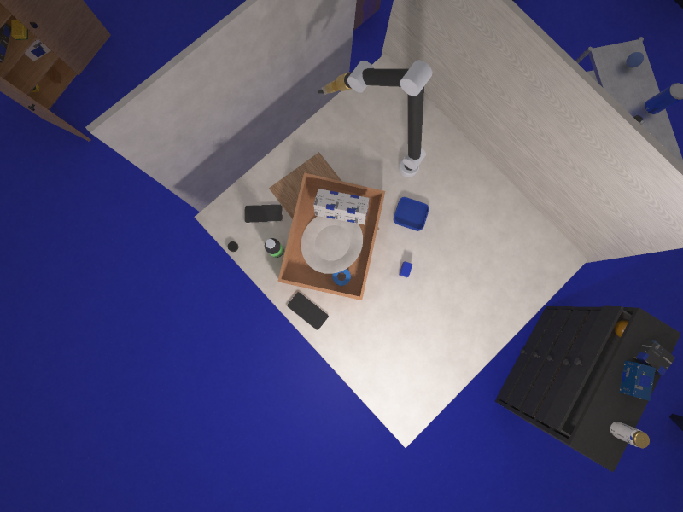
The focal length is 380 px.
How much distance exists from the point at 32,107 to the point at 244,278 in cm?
130.6

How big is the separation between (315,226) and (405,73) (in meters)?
0.626

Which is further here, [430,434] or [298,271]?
[430,434]

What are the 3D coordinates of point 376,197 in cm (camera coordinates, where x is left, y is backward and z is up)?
(-13.1, -143.9, 22.1)

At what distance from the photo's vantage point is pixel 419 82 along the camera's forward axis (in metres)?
0.954

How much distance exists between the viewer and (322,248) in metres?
1.391

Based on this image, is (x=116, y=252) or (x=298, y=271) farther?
(x=116, y=252)

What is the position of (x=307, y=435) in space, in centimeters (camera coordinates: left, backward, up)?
(18.5, -208.5, -98.5)

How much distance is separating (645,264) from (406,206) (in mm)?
1801

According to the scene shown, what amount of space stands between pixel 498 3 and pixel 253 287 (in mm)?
1713

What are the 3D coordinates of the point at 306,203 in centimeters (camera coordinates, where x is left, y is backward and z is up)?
(13.3, -142.8, 19.7)

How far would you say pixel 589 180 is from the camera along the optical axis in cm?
116.0

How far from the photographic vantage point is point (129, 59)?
7.575 feet

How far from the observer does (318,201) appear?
131.8 cm

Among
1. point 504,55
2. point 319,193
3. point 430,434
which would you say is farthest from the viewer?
point 430,434

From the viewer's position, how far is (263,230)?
1412mm

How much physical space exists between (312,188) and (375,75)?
0.506m

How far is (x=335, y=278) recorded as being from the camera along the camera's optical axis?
4.524ft

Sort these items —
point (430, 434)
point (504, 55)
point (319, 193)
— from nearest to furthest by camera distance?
point (504, 55), point (319, 193), point (430, 434)

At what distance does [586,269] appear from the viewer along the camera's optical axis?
2.266 metres

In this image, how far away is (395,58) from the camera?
4.843 feet

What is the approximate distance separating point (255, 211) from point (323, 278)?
354mm
